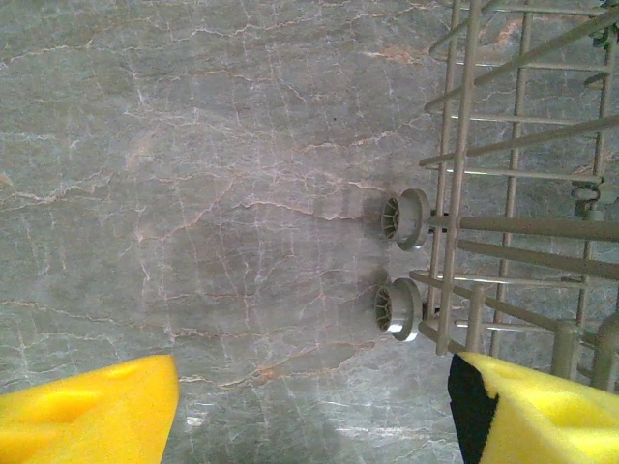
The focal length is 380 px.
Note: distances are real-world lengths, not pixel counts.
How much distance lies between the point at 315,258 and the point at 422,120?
0.359 feet

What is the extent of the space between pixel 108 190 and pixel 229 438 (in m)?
0.158

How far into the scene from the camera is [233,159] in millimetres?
216

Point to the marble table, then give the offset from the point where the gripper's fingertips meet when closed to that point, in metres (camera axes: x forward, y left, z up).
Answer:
[193, 193], offset (0.119, 0.063, 0.057)

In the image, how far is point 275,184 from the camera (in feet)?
0.726

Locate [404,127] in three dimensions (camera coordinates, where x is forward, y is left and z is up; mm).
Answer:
(236, -62, 66)

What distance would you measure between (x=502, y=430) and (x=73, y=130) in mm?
224

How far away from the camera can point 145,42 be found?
20.4cm

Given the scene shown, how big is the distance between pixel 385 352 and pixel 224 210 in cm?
13.3

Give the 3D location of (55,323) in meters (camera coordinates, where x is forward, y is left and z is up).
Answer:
(0.201, 0.133, -0.048)

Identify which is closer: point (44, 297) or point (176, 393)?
point (176, 393)

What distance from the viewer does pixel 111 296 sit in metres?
0.206

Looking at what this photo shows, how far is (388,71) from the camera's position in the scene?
0.232 m

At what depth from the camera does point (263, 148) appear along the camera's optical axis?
0.718ft

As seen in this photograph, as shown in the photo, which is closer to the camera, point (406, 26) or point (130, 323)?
point (130, 323)

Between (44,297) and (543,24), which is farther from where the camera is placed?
(543,24)

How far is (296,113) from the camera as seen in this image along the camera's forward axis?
0.727 feet

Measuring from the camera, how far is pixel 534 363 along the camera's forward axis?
26.3cm
